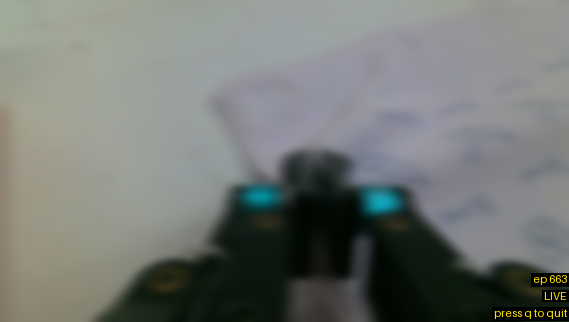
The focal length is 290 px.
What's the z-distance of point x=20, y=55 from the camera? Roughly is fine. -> about 17 centimetres
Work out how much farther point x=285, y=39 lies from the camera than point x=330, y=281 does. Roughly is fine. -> about 11 centimetres
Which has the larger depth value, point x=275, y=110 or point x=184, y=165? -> point x=275, y=110
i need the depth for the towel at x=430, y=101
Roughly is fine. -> about 18 centimetres
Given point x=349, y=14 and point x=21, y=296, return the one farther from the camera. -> point x=349, y=14
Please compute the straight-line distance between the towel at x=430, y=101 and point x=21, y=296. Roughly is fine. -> about 22 centimetres
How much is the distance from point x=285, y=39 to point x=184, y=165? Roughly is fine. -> about 12 centimetres
